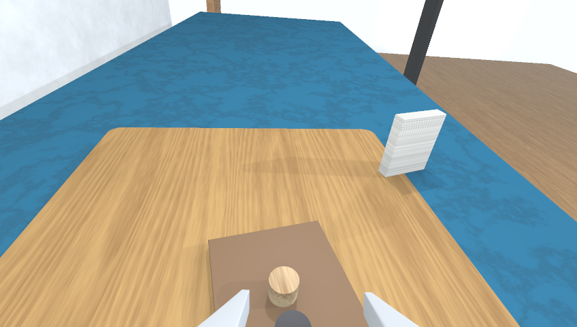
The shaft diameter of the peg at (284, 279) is 19 mm.
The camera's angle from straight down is 56 degrees.
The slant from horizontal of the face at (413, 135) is 90 degrees.
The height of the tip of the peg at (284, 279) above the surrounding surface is 15 mm.
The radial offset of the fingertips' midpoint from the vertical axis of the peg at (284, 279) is 28 mm.
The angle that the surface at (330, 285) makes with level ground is 0 degrees.
